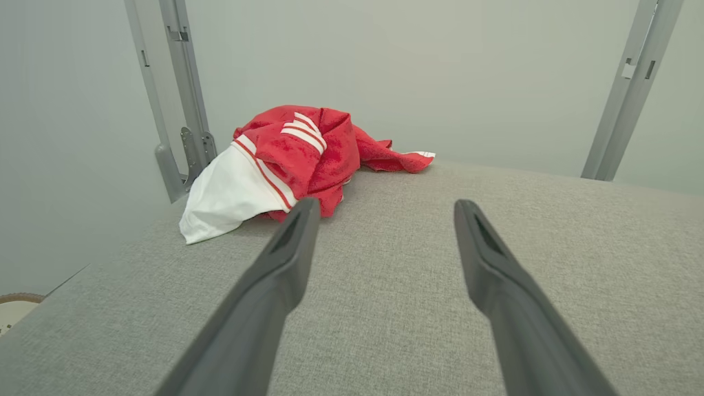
(1) Looking at this photo, what's the depth of point (86, 142), in centimeters? Roughly is fine.
Solution: 66 centimetres
(2) Point (206, 284) closer than 50 centimetres to the lens? Return a boolean.
Solution: True
(3) checking depth order, point (382, 305) or point (633, 207) nearer the camera?
Solution: Point (382, 305)
(4) Quick one: depth of point (314, 101), in centimeters? Roughly is fine.
Solution: 82 centimetres
